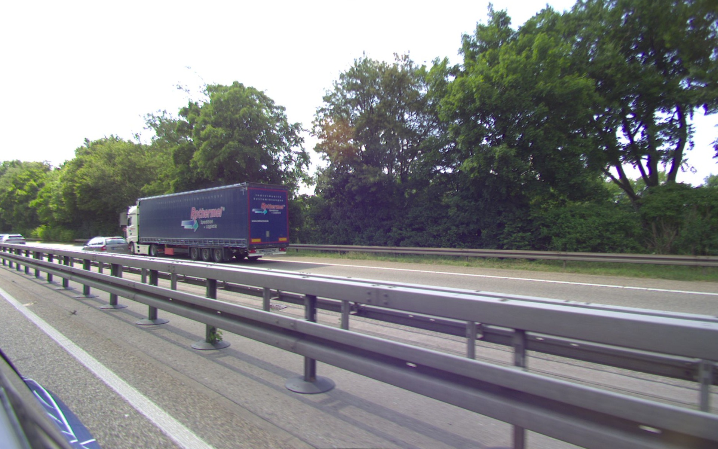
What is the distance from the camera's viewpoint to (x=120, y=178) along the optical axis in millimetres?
44334

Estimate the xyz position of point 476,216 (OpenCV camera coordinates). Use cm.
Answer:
(622, -34, 1892)

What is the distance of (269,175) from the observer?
36.1m

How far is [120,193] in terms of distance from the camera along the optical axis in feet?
145

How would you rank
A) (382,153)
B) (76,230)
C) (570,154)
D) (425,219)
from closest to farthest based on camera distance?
(570,154) < (425,219) < (382,153) < (76,230)

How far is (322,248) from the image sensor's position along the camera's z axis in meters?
23.2

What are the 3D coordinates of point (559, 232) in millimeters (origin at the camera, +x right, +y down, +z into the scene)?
(9211, 394, 16699)

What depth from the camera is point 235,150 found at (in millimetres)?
28772

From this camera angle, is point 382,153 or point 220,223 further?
point 382,153

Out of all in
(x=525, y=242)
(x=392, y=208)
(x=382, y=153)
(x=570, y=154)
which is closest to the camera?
(x=570, y=154)

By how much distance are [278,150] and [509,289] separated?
29529 mm

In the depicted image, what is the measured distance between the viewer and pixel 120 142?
56172 millimetres

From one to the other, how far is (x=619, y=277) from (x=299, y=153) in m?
26.8

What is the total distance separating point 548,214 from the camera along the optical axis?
17335mm

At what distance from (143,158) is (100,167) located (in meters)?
5.21

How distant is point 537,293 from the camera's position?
9883 millimetres

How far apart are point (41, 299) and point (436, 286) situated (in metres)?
9.91

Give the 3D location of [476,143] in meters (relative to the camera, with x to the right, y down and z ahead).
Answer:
(5.71, -3.61, 17.38)

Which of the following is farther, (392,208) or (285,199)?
(392,208)

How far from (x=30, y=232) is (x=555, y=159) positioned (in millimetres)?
89293

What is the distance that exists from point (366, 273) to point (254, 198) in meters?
6.76

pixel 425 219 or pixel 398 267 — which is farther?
pixel 425 219

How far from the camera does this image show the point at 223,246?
1958cm
